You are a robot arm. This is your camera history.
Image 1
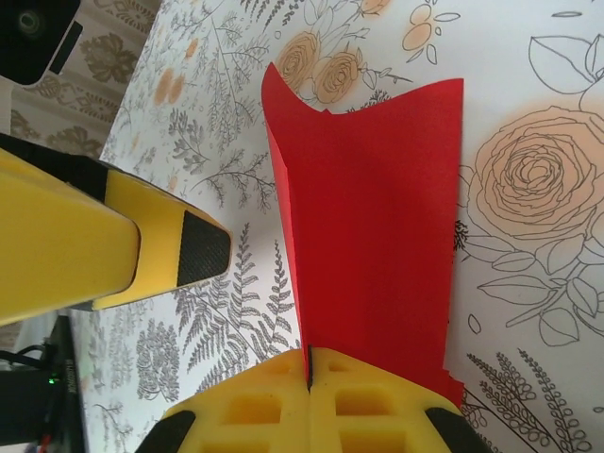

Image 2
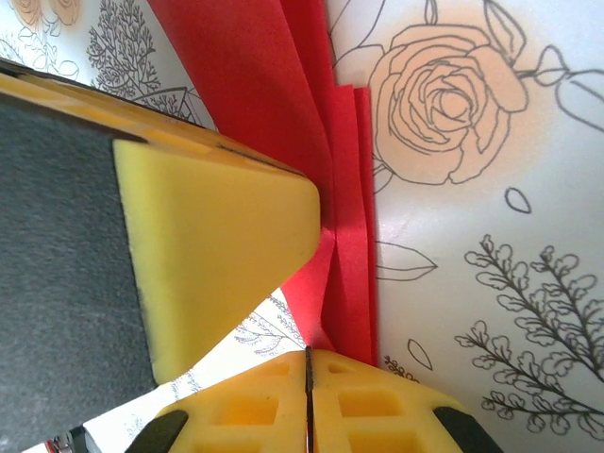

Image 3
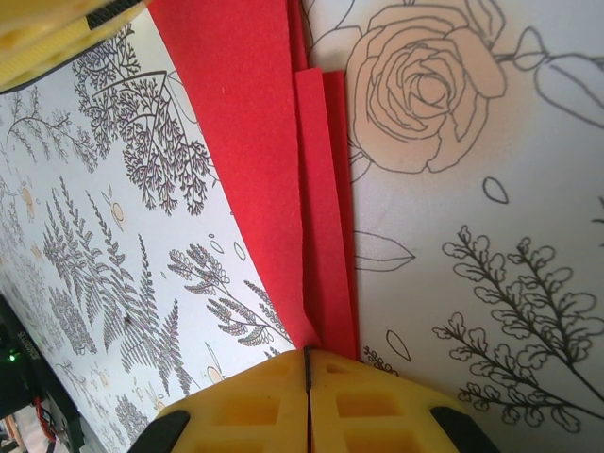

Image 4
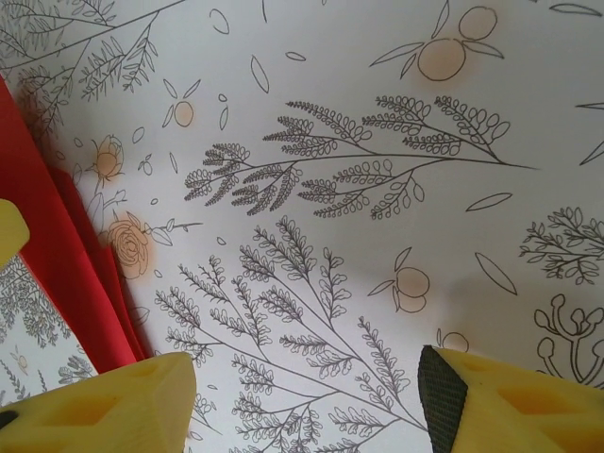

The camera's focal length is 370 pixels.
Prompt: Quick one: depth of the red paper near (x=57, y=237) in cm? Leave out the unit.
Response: 16.7

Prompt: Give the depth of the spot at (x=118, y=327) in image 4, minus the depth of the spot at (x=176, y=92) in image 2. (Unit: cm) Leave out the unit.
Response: 5.5

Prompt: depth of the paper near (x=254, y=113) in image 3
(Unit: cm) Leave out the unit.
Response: 8.0

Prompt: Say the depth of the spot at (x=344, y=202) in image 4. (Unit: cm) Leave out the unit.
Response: 11.2

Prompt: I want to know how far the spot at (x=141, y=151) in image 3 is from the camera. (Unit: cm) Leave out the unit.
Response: 11.9

